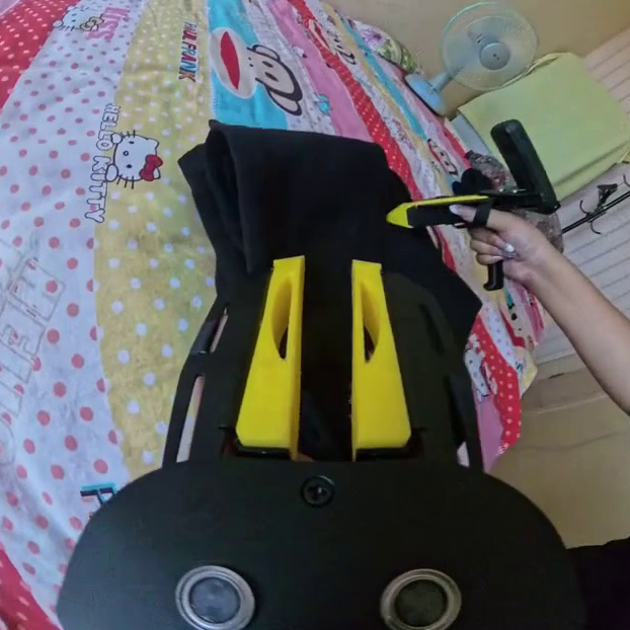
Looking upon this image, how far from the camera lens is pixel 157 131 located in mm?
214

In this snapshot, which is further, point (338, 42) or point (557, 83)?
point (557, 83)

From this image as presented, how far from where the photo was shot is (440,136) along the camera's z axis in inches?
34.91

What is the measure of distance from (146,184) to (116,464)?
20.7 cm

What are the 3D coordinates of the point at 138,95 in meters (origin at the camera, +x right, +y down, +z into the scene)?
(-0.193, -0.220, 0.209)

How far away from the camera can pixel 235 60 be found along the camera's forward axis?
31.1cm

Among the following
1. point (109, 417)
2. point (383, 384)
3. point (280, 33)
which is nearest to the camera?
point (383, 384)

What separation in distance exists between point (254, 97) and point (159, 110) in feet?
0.495

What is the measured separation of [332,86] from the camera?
0.487 m

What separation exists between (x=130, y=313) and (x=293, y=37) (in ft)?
2.533

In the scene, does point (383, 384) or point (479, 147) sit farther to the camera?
point (479, 147)

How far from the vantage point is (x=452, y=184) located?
28.35 inches

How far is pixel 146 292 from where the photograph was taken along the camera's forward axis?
0.179 m

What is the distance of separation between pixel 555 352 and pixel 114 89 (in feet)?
10.287

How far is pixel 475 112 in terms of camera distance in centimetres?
162.2

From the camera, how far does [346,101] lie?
0.497 metres

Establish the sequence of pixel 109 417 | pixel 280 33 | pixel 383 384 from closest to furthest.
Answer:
pixel 383 384, pixel 109 417, pixel 280 33

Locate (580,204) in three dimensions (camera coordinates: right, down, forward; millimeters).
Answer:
(1975, -738, 1430)

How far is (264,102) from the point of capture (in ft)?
1.063

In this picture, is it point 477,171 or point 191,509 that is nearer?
point 191,509

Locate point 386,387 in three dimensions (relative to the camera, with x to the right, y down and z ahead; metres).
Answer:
(0.019, 0.020, 0.077)

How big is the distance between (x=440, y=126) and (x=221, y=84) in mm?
1049

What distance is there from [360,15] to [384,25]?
0.529ft
